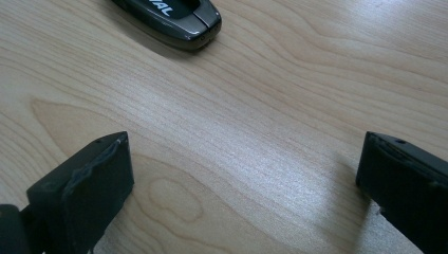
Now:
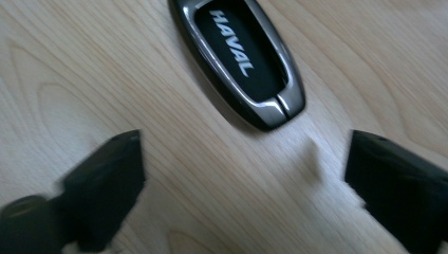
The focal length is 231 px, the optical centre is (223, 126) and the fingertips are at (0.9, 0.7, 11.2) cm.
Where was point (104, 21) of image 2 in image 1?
[43, 15]
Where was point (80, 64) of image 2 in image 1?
[21, 45]
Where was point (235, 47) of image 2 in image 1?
out of view
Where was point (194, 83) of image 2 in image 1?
[128, 36]
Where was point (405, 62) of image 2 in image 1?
out of view
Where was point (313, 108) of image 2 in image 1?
[233, 32]
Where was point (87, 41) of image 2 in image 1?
[27, 30]
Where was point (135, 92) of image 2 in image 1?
[75, 54]
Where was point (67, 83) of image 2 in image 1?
[6, 60]
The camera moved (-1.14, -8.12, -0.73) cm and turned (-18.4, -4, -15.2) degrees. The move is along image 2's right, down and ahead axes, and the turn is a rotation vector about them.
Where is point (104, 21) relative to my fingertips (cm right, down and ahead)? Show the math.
Match in image 1: (43, 15)
Lens distortion: small
Without the rotation = (43, 15) rotated by (18.4, 4, 15.2) degrees = (75, -144)
Disparity in y = -144 - 21 = -165 px
Pixels from centre = -144 - 126 = -270 px
Depth = (focal length * move down - pixels from centre * move ahead) / disparity = (231 * (-8.12) - (-270) * (-0.73)) / (-165) = (-1875.72 - 197.1) / (-165) = -2072.82 / (-165) = 12.6 cm
Right of the camera = (x - centre x) * depth / focal length = (104 - 223) * 12.6 / 231 = -6.5 cm
Down from the camera = (y - centre y) * depth / focal length = (21 - 126) * 12.6 / 231 = -5.7 cm
From the fingertips = (right, down, depth) - fingertips = (-6.5, -5.7, 12.6) - (0.9, 0.7, 11.2) = (-7.4, -6.4, 1.4) cm
Between the fingers? no
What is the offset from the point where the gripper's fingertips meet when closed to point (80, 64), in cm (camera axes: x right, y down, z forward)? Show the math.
Match in image 1: (21, 45)
Lens distortion: small
Without the rotation = (21, 45) rotated by (18.4, 4, 15.2) degrees = (49, -105)
Disparity in y = -105 - 64 = -169 px
Pixels from centre = -105 - 126 = -231 px
Depth = (focal length * move down - pixels from centre * move ahead) / disparity = (231 * (-8.12) - (-231) * (-0.73)) / (-169) = (-1875.72 - 168.63) / (-169) = -2044.35 / (-169) = 12.1 cm
Right of the camera = (x - centre x) * depth / focal length = (80 - 223) * 12.1 / 231 = -7.5 cm
Down from the camera = (y - centre y) * depth / focal length = (64 - 126) * 12.1 / 231 = -3.2 cm
From the fingertips = (right, down, depth) - fingertips = (-7.5, -3.2, 12.1) - (0.9, 0.7, 11.2) = (-8.4, -3.9, 0.9) cm
Between the fingers? no
